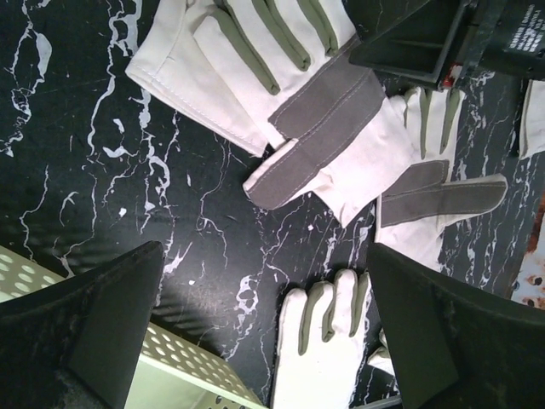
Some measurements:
### distance from camera to the spot at (31, 244)?
(a) 24.4 cm
(b) 15.2 cm
(c) 62.8 cm
(d) 39.1 cm
(a) 24.4 cm

### distance from camera to the flat glove seen at (319, 349)?
(a) 39.5 cm
(b) 20.4 cm
(c) 76.4 cm
(a) 39.5 cm

### distance from camera to the spot at (41, 318)?
(a) 15.3 cm
(b) 7.1 cm
(b) 7.1 cm

### distance from camera to the spot at (272, 268)?
(a) 50.9 cm
(b) 35.0 cm
(b) 35.0 cm

### distance from camera to the spot at (305, 28)?
(a) 56.9 cm
(b) 29.2 cm
(c) 111.1 cm
(b) 29.2 cm

### distance from camera to the spot at (278, 178)?
(a) 12.8 cm
(b) 20.1 cm
(c) 31.6 cm
(d) 8.1 cm
(c) 31.6 cm

### what depth is the spot at (402, 108) at
(a) 63.8 cm
(b) 21.6 cm
(c) 109.6 cm
(d) 37.1 cm
(d) 37.1 cm

### Camera distance of the spot at (203, 244)?
(a) 19.5 cm
(b) 30.8 cm
(b) 30.8 cm

